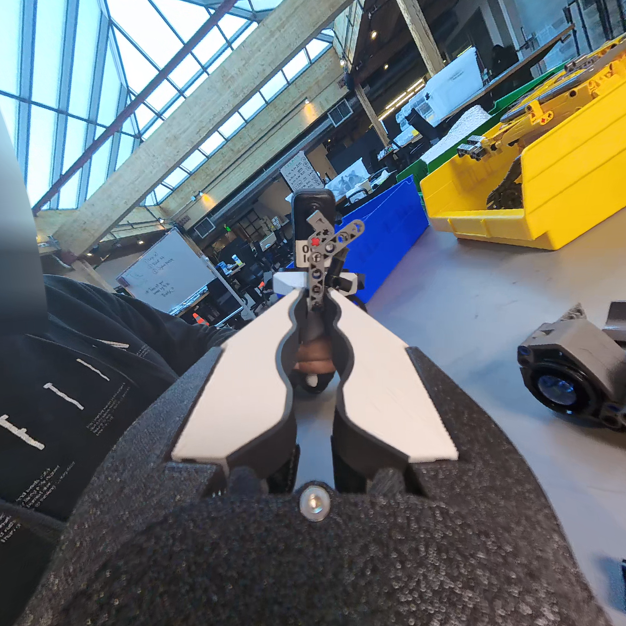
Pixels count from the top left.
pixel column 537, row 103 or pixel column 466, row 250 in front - pixel column 537, row 103
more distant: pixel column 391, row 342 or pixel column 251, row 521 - pixel column 391, row 342
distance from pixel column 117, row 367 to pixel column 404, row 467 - 0.32 m
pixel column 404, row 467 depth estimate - 0.06 m
